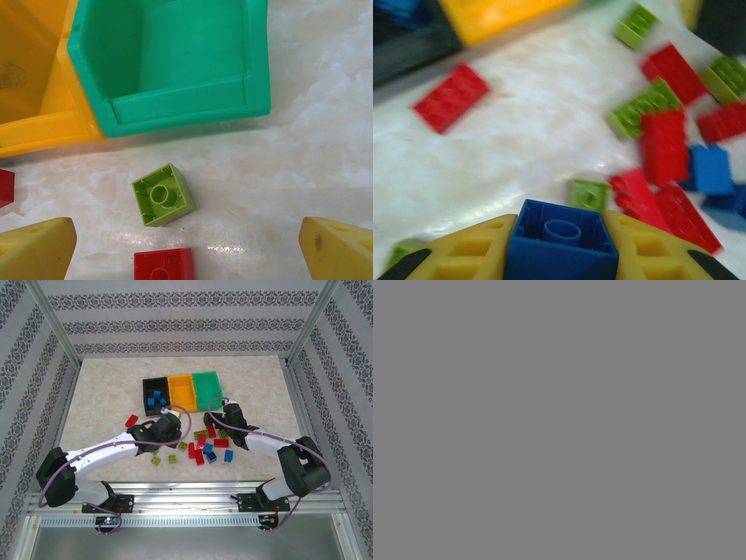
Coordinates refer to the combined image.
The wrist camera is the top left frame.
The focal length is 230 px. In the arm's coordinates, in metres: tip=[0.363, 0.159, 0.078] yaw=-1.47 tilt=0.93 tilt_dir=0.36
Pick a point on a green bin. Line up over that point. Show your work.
Green bin: pixel (174, 64)
Going straight down, the gripper lands at: (220, 236)
Gap right in the image ≈ -0.032 m
Gap up in the image ≈ 0.151 m
Image right, in the arm's axes = (cos(yaw), sin(yaw)) = (cos(-1.47), sin(-1.47)) = (0.101, -0.995)
Image up, in the arm's axes = (-sin(yaw), cos(yaw)) = (0.995, 0.101)
Move = gap right * image right + gap up * image up = -0.032 * (0.101, -0.995) + 0.151 * (0.995, 0.101) = (0.147, 0.047) m
Target = tip + move = (0.363, 0.159) + (0.147, 0.047) = (0.510, 0.206) m
Distance to move = sqrt(0.147^2 + 0.047^2) = 0.154 m
Lined up to begin with (within 0.02 m)? 0.154 >= 0.02, so no
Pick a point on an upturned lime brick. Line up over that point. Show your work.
Upturned lime brick: pixel (163, 195)
Going straight down, the gripper lands at: (220, 236)
Gap right in the image ≈ -0.036 m
Gap up in the image ≈ 0.027 m
Image right, in the arm's axes = (cos(yaw), sin(yaw)) = (cos(-1.47), sin(-1.47)) = (0.101, -0.995)
Image up, in the arm's axes = (-sin(yaw), cos(yaw)) = (0.995, 0.101)
Move = gap right * image right + gap up * image up = -0.036 * (0.101, -0.995) + 0.027 * (0.995, 0.101) = (0.023, 0.039) m
Target = tip + move = (0.363, 0.159) + (0.023, 0.039) = (0.386, 0.198) m
Distance to move = sqrt(0.023^2 + 0.039^2) = 0.045 m
Lined up to begin with (within 0.02 m)? 0.045 >= 0.02, so no
